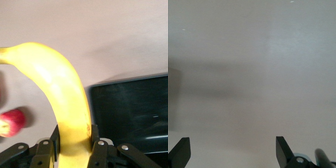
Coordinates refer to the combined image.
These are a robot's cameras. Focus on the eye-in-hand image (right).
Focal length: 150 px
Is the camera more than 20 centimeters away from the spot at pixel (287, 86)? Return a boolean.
true
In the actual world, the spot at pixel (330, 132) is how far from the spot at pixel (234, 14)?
52.6 centimeters
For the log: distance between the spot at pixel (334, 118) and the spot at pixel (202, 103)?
47.5 centimeters
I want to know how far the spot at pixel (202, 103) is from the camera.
53.0 centimeters
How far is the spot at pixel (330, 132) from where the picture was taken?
53.5 centimeters
